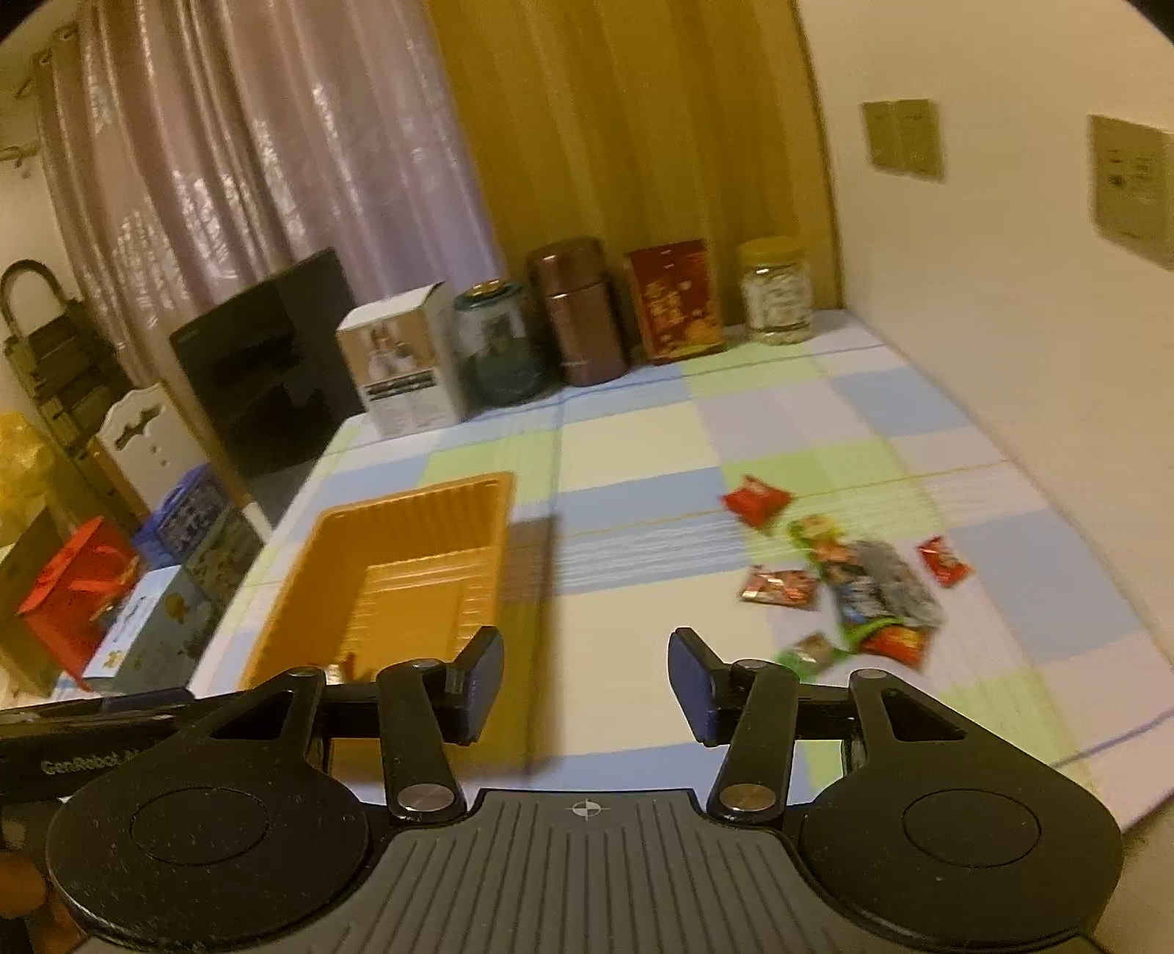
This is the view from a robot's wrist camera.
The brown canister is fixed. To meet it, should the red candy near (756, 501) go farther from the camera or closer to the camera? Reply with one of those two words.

farther

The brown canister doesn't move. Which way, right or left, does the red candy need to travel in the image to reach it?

left

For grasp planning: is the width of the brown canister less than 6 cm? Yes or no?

no

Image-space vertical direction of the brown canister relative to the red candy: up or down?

up

